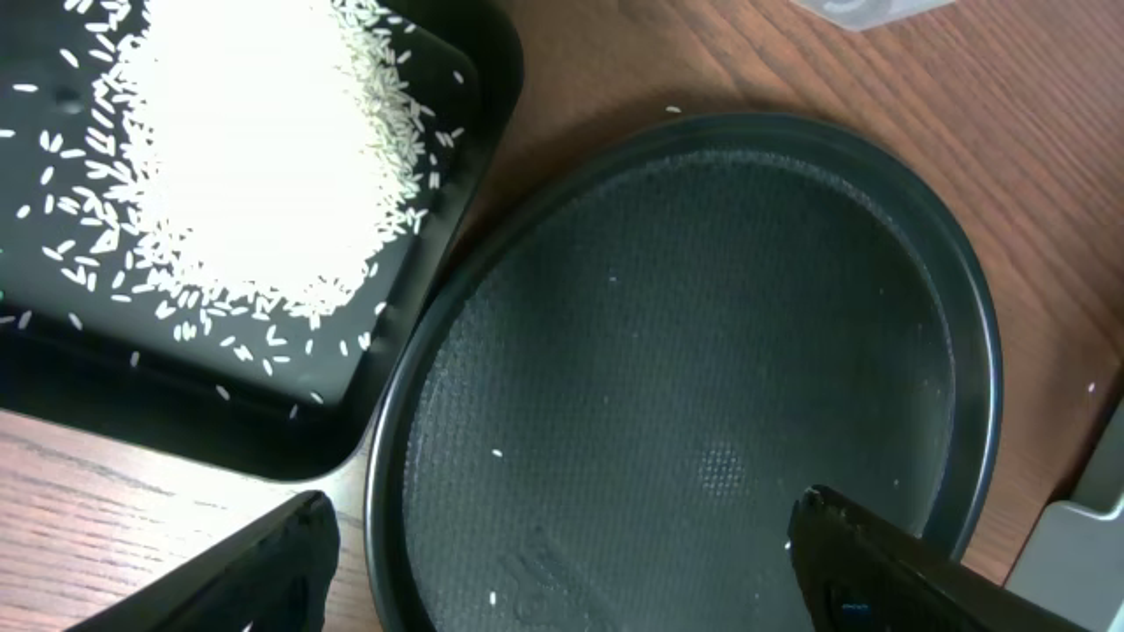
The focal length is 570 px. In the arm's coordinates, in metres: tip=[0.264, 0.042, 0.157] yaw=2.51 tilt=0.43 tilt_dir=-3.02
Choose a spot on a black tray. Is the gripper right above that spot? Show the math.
Black tray: at (72, 385)
Where the gripper would land: (446, 331)
Gap right in the picture ~ -0.133 m
Gap up in the picture ~ -0.012 m
Picture right, in the arm's axes = (cos(yaw), sin(yaw)) = (cos(2.51), sin(2.51)) = (-0.807, 0.590)
Picture up, in the arm's axes = (-sin(yaw), cos(yaw)) = (-0.590, -0.807)
Move = gap right * picture right + gap up * picture up = -0.133 * (-0.807, 0.590) + (-0.012) * (-0.590, -0.807) = (0.114, -0.069) m
New position = tip + move = (0.264, 0.042) + (0.114, -0.069) = (0.378, -0.027) m
Distance to move = sqrt(0.114**2 + (-0.069)**2) = 0.133 m
Lined up (within 0.02 m)? 0.133 >= 0.02, so no
